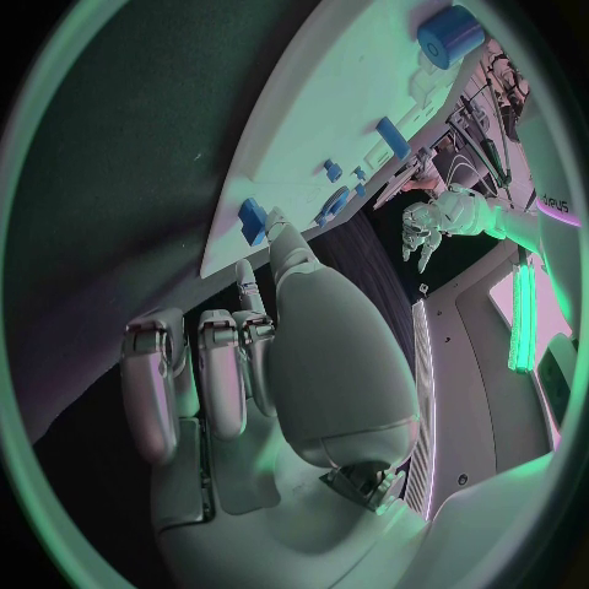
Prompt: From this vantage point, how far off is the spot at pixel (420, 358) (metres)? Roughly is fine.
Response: 1.53

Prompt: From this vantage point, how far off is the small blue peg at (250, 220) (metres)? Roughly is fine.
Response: 0.12

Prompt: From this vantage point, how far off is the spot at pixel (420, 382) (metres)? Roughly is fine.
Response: 1.30

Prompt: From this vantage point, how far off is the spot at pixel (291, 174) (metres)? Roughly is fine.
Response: 0.12

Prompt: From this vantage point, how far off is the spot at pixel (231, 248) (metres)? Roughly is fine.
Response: 0.17

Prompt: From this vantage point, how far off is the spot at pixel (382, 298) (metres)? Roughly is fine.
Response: 1.51

